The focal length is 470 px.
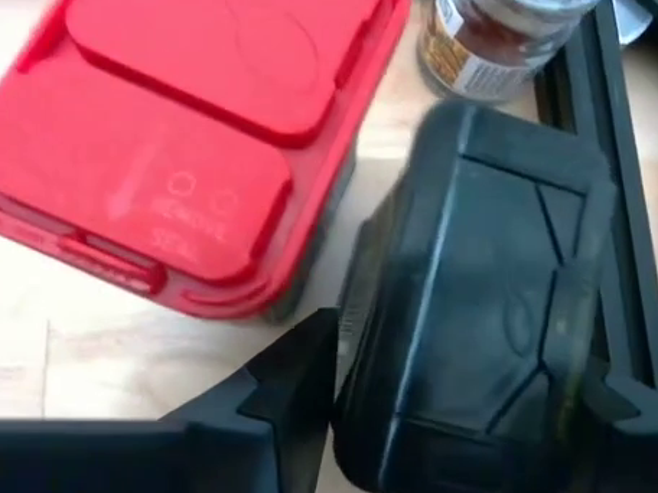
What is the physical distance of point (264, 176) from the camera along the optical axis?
6.4cm

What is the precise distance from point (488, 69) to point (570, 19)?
0.03 metres

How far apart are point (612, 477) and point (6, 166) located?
8.7cm

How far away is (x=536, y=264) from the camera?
6.8cm

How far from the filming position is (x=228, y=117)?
66 mm

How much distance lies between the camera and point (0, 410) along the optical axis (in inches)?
5.20

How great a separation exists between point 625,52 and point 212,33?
163 mm

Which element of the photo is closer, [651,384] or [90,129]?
[90,129]

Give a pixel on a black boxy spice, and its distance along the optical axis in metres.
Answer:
[481,271], 0.068 metres

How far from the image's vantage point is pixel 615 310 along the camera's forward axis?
0.413 ft

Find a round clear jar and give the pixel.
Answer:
(508,25)

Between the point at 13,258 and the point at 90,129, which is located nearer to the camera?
the point at 90,129

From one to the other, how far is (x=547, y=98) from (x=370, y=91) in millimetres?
110

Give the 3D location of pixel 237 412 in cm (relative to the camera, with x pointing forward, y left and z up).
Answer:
(6.0, 1.2, -2.1)

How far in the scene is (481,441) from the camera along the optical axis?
6.5cm

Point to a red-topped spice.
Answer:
(176, 127)

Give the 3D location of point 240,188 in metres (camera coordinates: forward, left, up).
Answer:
(0.063, 0.012, 0.008)

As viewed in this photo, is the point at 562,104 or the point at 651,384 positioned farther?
the point at 562,104

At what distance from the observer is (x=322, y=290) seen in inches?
5.61

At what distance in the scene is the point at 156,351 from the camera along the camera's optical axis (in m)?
0.14
